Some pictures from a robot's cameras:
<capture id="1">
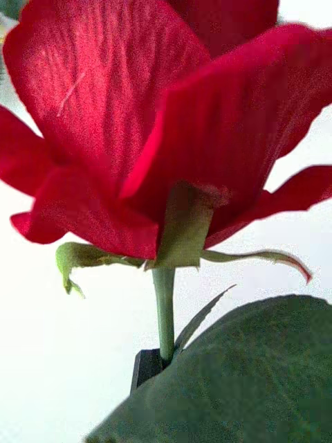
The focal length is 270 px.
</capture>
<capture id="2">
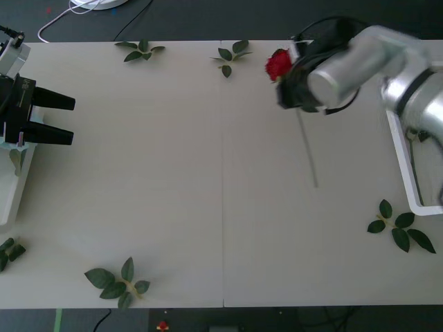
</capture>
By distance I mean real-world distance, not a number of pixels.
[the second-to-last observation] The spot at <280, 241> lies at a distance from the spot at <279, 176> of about 4.3 centimetres.
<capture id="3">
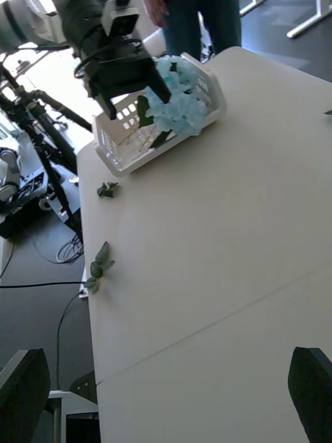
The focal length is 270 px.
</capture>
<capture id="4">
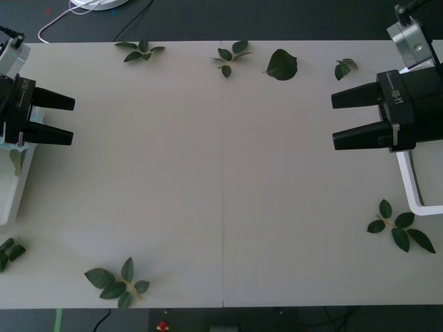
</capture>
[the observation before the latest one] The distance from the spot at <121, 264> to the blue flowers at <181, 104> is 41.5 centimetres.
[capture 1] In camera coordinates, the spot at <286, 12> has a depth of 17.9 centimetres.
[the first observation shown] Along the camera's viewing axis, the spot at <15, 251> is 19.7 centimetres out.
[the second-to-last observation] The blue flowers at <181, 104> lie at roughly 67.2 centimetres from the camera.
